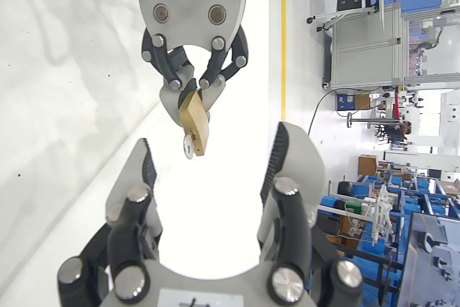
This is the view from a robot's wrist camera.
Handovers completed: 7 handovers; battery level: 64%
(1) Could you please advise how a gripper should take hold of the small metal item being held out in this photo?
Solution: Close the fingers gently on the sides of its solid body, and keep a firm hold before the other gripper lets go.
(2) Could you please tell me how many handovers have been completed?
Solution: So far, 7 handovers have been completed.
(3) Estimate the actual length of the padlock at pixel column 195, row 122. Answer in cm. Return JSON.
Solution: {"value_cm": 4.4}
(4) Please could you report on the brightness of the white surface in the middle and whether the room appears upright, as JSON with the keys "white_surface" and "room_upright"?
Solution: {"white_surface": "very bright, washed out", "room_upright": false}
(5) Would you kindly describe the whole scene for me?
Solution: Two robot grippers face each other over a bright white surface, and the far one is holding a small brass-coloured padlock. To the right, turned on its side, is a cluttered workshop or lab with metal frames, blue items and other equipment. A yellow line runs along the floor between the white area and the equipment.
